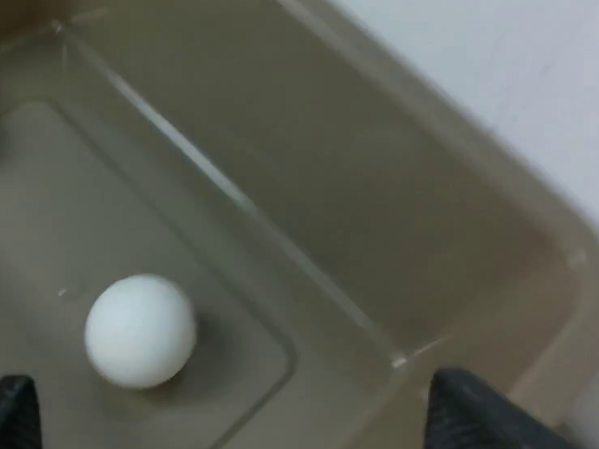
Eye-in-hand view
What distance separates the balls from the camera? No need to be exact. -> 264 millimeters
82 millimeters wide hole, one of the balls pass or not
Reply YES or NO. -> YES
